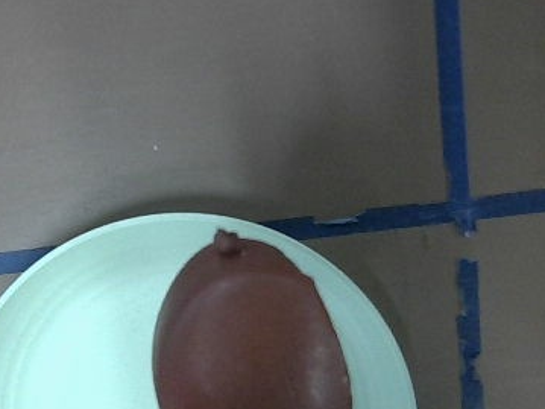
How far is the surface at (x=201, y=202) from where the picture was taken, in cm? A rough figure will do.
31 cm.
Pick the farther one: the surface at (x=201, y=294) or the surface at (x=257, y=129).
The surface at (x=257, y=129).
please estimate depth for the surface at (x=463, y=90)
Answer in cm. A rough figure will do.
31 cm.
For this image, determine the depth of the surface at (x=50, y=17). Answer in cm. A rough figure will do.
30 cm.
